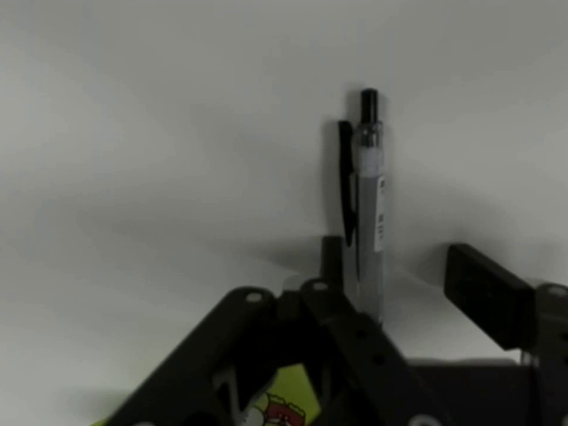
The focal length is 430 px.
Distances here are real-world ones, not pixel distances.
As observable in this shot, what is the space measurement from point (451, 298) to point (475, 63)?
86mm

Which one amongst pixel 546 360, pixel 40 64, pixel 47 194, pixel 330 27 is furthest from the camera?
pixel 47 194

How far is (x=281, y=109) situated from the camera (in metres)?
0.15

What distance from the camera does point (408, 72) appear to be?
136 millimetres

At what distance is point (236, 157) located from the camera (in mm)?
158

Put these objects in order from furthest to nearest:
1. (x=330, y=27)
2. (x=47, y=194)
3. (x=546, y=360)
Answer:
(x=47, y=194), (x=330, y=27), (x=546, y=360)

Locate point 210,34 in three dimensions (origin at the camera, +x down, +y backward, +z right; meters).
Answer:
(-0.057, -0.141, -0.023)

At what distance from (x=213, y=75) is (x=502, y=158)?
0.10 m

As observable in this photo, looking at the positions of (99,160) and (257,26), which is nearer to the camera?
(257,26)

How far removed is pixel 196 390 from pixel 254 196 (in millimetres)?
87

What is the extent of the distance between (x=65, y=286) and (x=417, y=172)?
0.16 meters

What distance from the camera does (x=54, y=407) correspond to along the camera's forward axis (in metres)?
0.24

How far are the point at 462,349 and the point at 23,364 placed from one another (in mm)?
209

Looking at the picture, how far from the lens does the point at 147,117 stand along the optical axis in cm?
15.8

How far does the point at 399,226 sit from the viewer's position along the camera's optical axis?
0.16m

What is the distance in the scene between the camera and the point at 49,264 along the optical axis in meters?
0.19

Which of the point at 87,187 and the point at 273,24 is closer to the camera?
the point at 273,24

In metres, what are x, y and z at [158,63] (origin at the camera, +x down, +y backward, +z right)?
(-0.050, -0.148, -0.041)

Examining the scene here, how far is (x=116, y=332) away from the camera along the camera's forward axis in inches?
8.09

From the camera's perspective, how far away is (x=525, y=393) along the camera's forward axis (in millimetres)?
81

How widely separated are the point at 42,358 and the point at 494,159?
222mm

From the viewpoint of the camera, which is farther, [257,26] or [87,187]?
[87,187]

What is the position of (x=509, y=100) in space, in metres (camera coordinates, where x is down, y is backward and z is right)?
(-0.036, -0.134, 0.072)
